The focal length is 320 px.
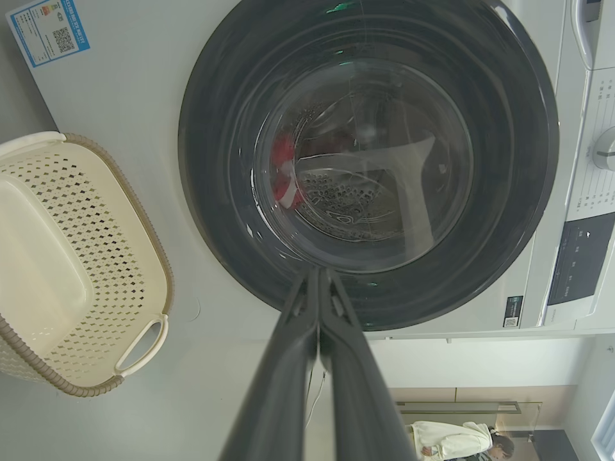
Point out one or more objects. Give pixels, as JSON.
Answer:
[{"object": "clothes", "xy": [282, 173]}, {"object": "person", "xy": [457, 441]}]

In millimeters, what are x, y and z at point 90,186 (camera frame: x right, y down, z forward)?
(-272, -56, 398)

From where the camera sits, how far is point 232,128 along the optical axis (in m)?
0.374

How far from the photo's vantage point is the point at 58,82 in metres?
0.380

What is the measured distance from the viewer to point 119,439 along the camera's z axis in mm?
535

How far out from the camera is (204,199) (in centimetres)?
40.1

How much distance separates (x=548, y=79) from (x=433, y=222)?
203mm

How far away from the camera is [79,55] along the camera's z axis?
14.21 inches

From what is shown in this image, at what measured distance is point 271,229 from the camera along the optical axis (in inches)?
17.65

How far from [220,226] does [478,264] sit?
0.334 meters

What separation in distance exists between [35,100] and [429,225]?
54.2cm

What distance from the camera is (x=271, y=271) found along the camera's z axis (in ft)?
1.460

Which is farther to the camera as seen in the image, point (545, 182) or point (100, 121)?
point (100, 121)

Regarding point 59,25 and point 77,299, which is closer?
point 59,25

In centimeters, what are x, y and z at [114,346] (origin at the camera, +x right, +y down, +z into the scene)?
(-23.5, 14.2, 39.0)

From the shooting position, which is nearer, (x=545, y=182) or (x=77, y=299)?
(x=545, y=182)

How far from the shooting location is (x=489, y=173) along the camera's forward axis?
1.115 ft

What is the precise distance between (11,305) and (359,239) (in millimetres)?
456
